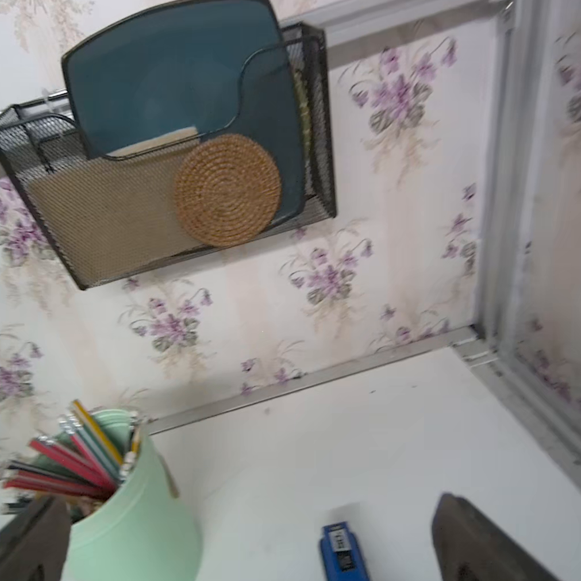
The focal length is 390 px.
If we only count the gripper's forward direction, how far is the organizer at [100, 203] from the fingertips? 27.2 cm more.
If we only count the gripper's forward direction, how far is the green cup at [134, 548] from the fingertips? 12.8 cm more.
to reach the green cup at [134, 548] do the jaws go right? No
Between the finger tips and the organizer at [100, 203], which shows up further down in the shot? The finger tips are further down in the shot.
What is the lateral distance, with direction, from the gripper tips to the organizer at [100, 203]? It comes to 12.8 cm to the left.
